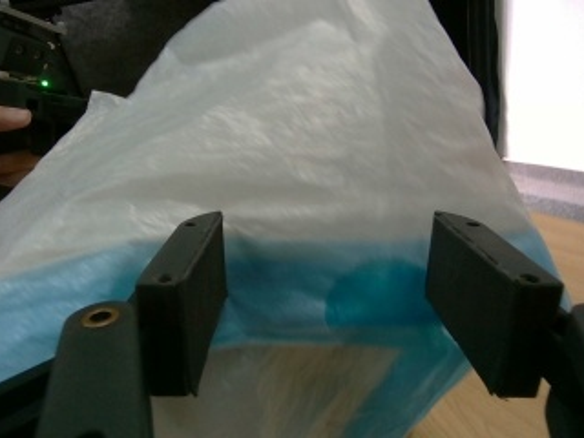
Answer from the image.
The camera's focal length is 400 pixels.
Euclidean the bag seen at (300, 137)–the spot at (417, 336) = 7 centimeters
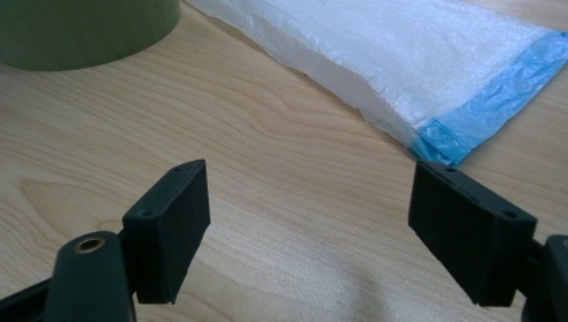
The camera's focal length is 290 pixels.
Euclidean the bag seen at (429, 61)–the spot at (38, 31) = 28 centimeters
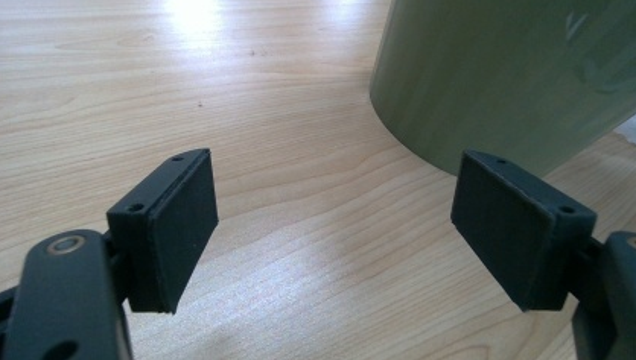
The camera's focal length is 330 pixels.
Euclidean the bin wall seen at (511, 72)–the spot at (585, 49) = 3 centimeters
